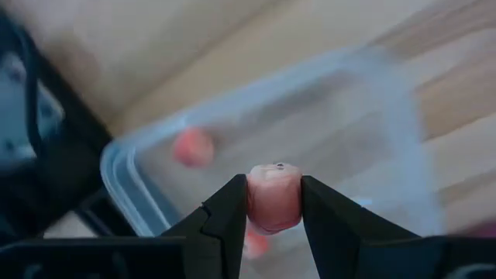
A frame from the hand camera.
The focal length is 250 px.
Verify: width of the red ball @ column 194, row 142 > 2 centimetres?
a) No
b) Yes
b
